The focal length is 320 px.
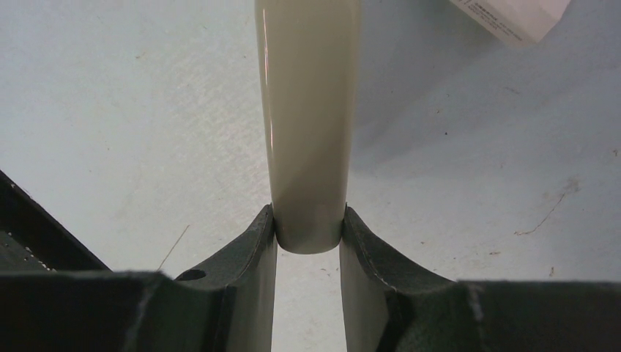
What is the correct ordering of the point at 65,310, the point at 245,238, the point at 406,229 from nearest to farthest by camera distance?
the point at 65,310, the point at 245,238, the point at 406,229

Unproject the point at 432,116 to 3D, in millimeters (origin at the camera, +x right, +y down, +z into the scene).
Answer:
(57, -29, 152)

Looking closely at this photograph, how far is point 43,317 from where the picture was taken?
0.031m

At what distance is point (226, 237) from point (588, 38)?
20.4cm

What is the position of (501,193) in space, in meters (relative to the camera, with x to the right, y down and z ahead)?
(0.100, 0.009, 0.166)

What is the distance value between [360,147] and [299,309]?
0.122 m

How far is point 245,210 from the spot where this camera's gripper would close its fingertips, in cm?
5.0

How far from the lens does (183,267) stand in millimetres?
206

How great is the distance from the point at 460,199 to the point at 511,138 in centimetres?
3.9

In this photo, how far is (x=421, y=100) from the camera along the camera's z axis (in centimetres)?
14.9

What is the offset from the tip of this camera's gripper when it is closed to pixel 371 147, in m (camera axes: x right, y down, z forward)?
(0.031, -0.031, 0.011)

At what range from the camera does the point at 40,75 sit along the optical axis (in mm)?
158

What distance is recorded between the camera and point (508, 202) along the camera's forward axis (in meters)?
0.168

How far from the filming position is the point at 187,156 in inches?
6.74

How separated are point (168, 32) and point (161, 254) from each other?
0.134 meters

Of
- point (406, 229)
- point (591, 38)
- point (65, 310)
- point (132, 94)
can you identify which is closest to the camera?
point (65, 310)

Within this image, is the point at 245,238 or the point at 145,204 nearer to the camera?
the point at 245,238

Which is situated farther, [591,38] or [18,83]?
[18,83]

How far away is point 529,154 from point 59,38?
0.773ft

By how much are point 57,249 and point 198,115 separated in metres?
0.152

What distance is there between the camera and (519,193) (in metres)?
0.165

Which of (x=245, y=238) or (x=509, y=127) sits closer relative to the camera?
(x=245, y=238)

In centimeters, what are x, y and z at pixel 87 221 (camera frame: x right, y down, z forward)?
(-14.1, 2.8, 19.6)

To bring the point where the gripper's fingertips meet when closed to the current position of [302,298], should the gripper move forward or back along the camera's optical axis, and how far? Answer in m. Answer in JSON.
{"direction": "forward", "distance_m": 0.060}

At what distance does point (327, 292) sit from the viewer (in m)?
0.205

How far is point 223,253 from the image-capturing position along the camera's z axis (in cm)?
8.9

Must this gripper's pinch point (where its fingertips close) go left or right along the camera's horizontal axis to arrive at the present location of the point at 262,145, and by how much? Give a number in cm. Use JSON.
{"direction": "left", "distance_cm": 2.5}
